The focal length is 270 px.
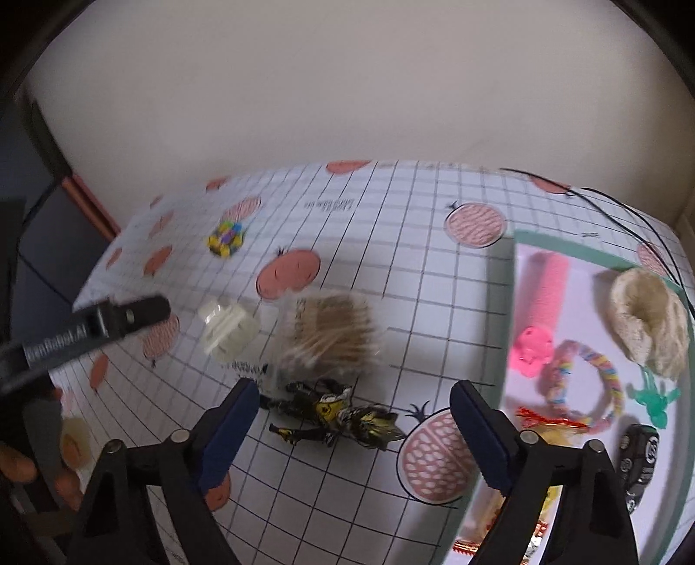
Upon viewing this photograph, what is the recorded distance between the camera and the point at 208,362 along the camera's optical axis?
0.743 ft

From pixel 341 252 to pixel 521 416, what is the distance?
208mm

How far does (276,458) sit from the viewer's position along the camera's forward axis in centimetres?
16.8

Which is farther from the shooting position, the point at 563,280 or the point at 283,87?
the point at 283,87

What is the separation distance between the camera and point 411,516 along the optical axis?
127 mm

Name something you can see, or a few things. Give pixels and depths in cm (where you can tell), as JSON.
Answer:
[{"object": "green-rimmed tray", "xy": [506, 313]}, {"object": "snack packet", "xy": [543, 430]}, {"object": "rainbow bracelet", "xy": [604, 374]}, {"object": "fluffy beige scrunchie", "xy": [647, 320]}, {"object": "black cable", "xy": [603, 211]}, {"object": "pink comb", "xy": [545, 300], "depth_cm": 15.5}]

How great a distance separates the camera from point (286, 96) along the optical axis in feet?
1.054

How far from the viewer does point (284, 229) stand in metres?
0.301

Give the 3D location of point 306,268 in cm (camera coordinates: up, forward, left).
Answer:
(3.9, 25.6, 3.5)

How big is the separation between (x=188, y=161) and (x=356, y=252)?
0.476m

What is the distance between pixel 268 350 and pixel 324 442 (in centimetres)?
9.2

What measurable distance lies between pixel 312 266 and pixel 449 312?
134 millimetres

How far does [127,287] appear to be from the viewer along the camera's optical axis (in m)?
0.353

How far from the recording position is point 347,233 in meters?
0.269

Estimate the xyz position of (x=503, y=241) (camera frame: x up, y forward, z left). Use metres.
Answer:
(0.064, 0.218, -0.153)

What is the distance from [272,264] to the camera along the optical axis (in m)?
0.273

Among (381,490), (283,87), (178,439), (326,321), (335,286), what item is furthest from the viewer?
(283,87)

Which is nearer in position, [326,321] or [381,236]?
[326,321]
